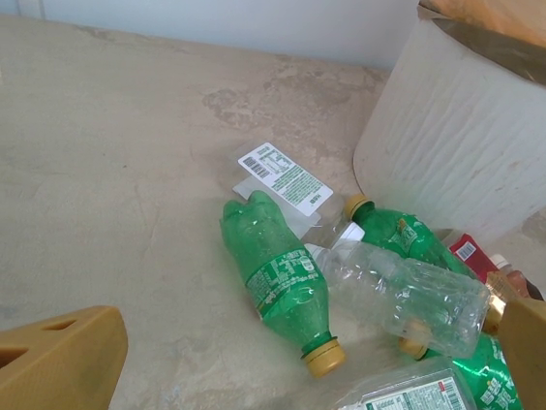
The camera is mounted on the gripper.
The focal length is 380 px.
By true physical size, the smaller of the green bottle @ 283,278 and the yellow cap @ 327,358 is the yellow cap.
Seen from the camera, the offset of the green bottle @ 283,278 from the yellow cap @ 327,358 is 34 mm to the left, 56 mm up and 13 mm forward.
